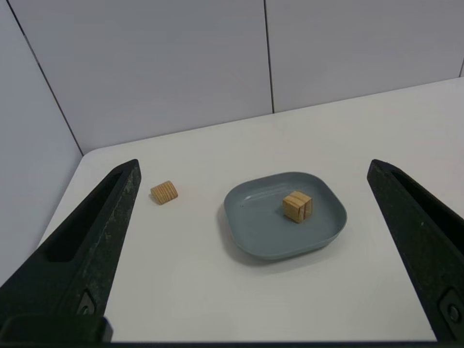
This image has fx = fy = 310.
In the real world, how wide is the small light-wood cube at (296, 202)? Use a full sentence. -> The physical width of the small light-wood cube at (296, 202) comes out to 1.5 in.
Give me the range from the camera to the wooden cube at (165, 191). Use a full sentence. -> From the viewpoint of this photo, the wooden cube at (165, 191) is 18.0 in away.
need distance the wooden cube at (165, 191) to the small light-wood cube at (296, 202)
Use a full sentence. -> The vector from the wooden cube at (165, 191) to the small light-wood cube at (296, 202) has a length of 7.7 in.
